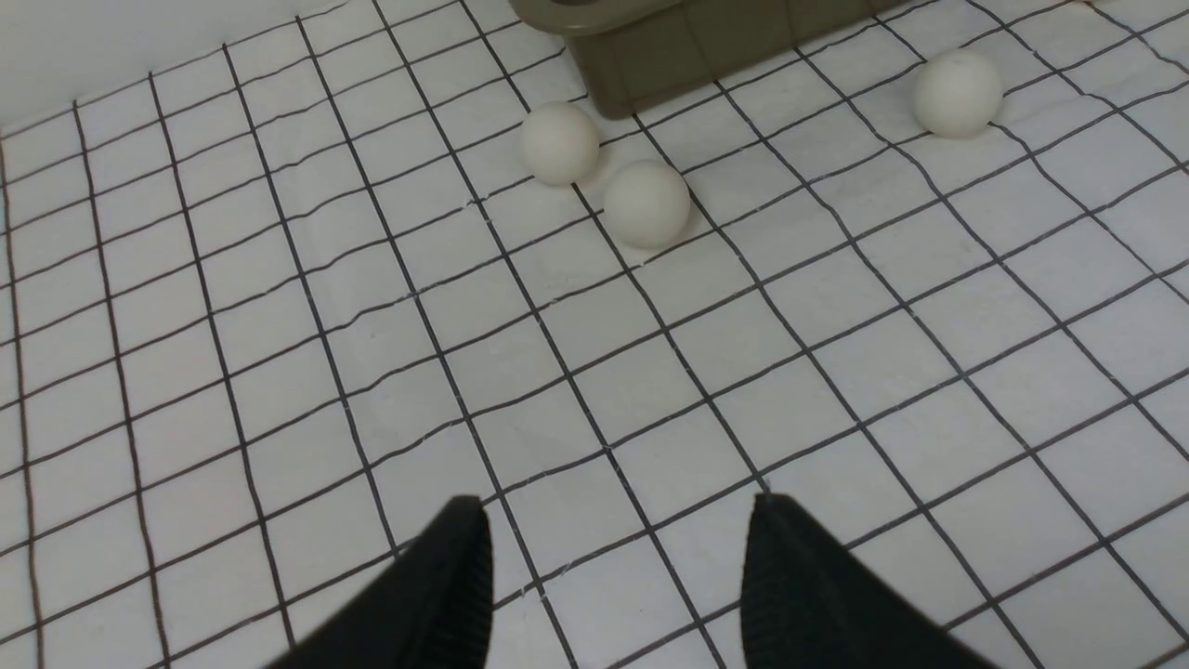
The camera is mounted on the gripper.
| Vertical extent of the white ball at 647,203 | 1.3 inches |
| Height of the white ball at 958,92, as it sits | 1.1 inches |
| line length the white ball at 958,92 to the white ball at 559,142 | 7.5 inches |
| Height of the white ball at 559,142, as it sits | 1.3 inches |
